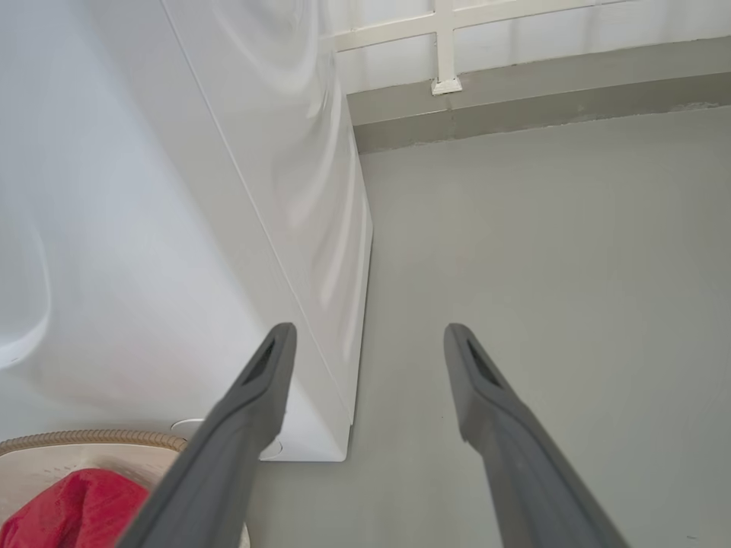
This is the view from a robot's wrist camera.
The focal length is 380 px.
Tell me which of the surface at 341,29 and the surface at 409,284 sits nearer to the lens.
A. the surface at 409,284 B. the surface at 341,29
A. the surface at 409,284
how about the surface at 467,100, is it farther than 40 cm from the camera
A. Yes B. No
A. Yes
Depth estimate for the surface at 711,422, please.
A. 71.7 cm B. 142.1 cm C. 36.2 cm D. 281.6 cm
C. 36.2 cm
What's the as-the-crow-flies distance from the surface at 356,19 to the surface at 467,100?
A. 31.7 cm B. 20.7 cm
A. 31.7 cm
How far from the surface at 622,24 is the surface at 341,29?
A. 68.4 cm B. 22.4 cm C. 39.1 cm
A. 68.4 cm
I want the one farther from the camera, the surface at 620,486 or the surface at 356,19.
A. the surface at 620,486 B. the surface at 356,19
B. the surface at 356,19
